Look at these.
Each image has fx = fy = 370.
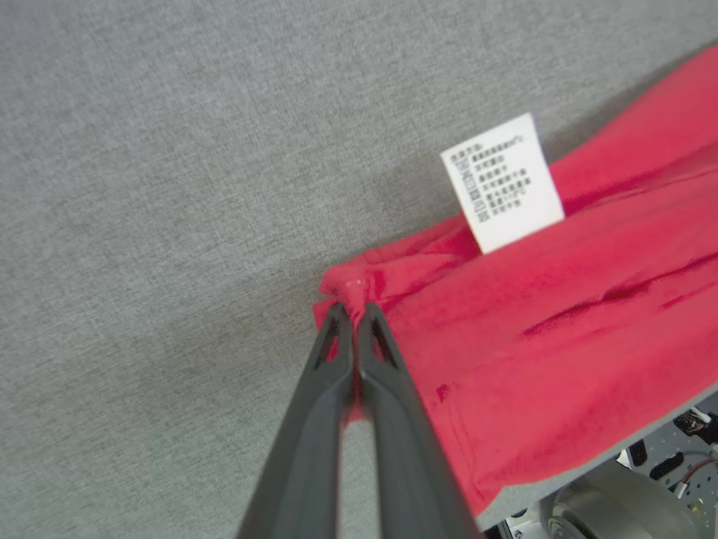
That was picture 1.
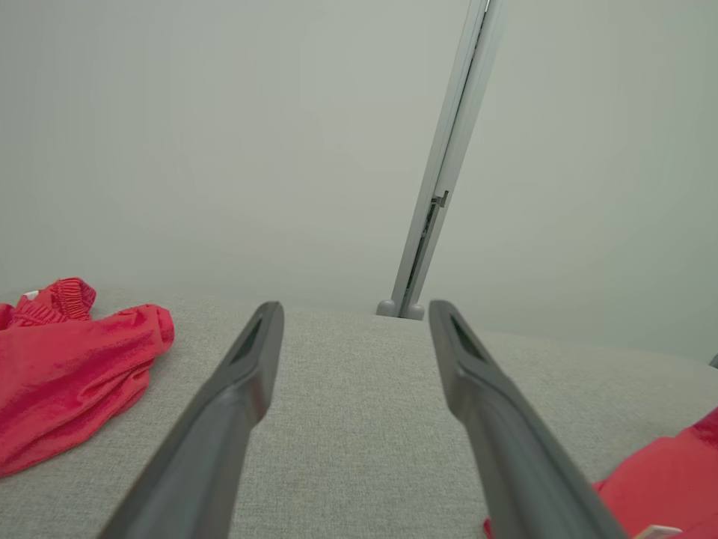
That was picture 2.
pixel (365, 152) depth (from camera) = 70.7 cm
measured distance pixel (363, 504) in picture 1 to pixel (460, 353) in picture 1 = 8.1 cm
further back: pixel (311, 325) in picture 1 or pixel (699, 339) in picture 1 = pixel (699, 339) in picture 1
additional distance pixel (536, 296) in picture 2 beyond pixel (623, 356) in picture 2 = 33.2 cm
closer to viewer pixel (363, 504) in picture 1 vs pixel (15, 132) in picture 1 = pixel (15, 132) in picture 1
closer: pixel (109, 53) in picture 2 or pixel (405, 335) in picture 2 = pixel (405, 335) in picture 2
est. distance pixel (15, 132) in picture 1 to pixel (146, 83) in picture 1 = 4.7 cm
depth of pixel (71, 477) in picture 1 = 13.8 cm
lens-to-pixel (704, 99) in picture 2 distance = 71.8 cm
